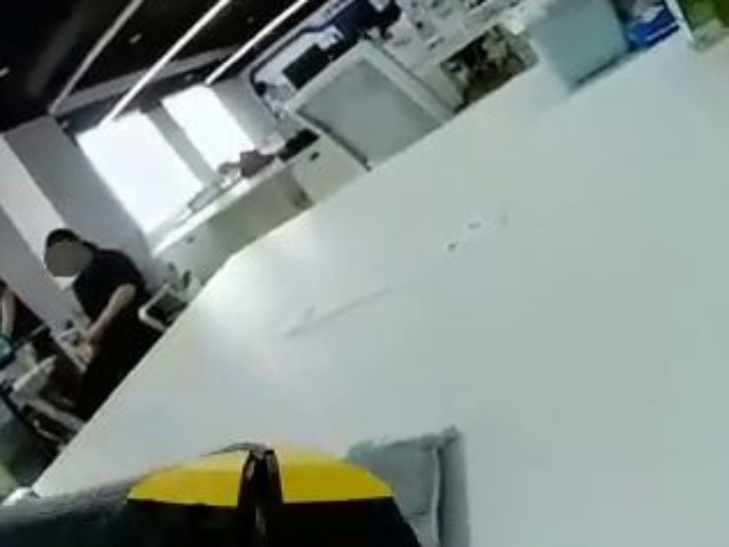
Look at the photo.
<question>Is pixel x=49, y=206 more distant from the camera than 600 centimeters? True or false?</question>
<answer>False.</answer>
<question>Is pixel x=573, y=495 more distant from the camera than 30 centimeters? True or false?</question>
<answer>False.</answer>
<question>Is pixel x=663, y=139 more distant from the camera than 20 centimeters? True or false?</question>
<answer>True.</answer>
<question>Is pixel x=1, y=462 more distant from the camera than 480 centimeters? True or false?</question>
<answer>False.</answer>
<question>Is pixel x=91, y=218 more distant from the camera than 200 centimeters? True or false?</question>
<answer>True.</answer>
